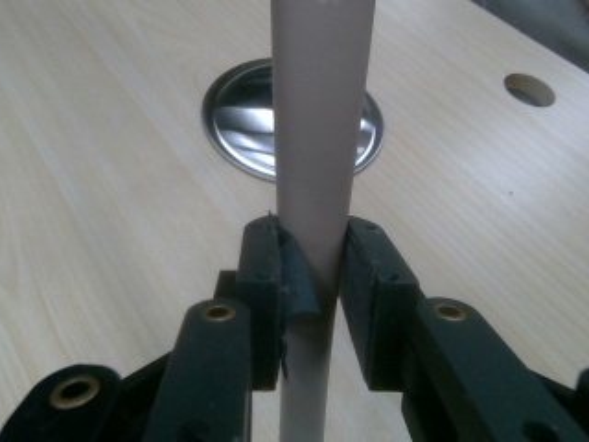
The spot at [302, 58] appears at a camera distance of 7 centimeters.
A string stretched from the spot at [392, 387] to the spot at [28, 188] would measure 27 centimeters.
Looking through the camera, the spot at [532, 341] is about 25 centimeters away.
